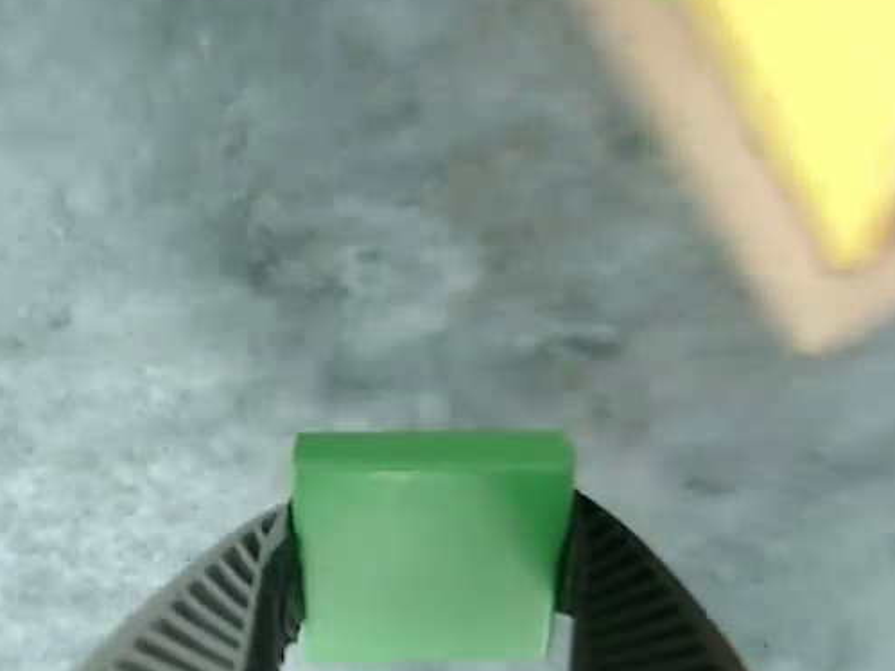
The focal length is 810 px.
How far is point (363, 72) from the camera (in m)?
0.110
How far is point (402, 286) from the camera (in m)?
0.126
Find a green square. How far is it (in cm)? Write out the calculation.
Position in the image: (431, 609)
Edge pixels: (300, 546), (564, 546)
Size in the image = 564 - 300 = 264 px
Physical size ≈ 3.8 cm
Depth = focal length · physical size / size in the image = 810 · 3.8 / 264 = 11.7 cm
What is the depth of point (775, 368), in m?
0.136
